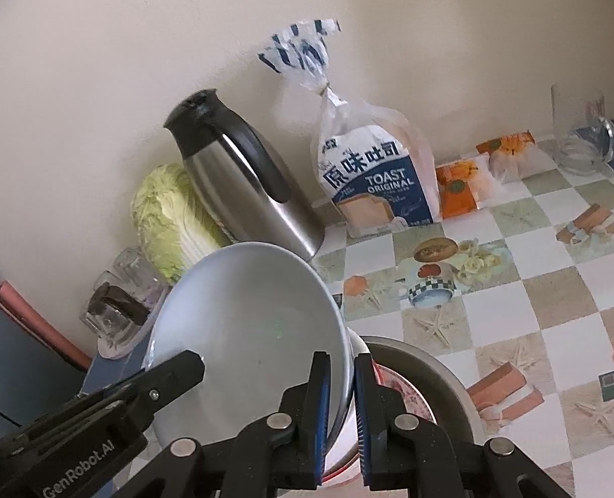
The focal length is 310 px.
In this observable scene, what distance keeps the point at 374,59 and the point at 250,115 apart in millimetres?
212

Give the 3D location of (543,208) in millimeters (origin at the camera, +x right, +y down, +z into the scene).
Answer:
(290, -59, 302)

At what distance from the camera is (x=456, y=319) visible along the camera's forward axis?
273 mm

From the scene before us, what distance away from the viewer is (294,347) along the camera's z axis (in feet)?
0.474

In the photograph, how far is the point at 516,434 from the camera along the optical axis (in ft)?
0.559

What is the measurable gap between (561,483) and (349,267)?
0.345 metres

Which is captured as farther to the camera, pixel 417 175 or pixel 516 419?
pixel 417 175

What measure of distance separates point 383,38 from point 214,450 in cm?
47.9

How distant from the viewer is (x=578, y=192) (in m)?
0.285

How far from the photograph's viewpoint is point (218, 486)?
60mm

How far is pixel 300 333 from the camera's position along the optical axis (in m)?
0.142

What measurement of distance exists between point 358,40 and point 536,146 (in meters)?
0.294

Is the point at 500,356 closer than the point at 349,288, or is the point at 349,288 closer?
the point at 500,356

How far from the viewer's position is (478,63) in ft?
1.161

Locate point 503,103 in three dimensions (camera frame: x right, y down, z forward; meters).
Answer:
(0.303, -0.243, 0.384)

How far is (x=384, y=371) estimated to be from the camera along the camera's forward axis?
225 millimetres

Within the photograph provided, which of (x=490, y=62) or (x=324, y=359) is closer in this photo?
(x=324, y=359)

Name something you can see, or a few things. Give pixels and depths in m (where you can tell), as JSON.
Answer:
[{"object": "glass pitcher", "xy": [585, 135]}, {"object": "metal basin", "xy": [433, 368], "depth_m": 0.201}]
